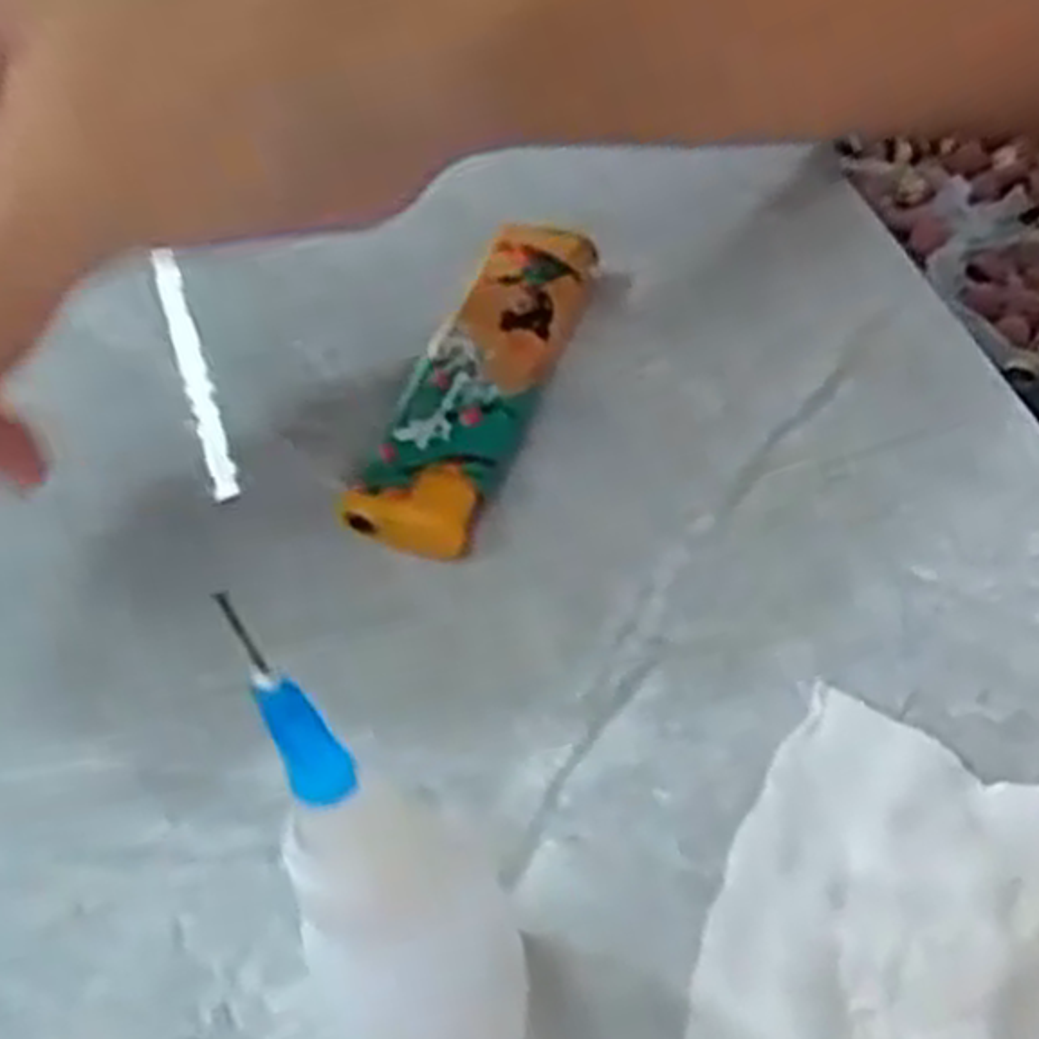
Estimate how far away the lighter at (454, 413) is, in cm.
26.5
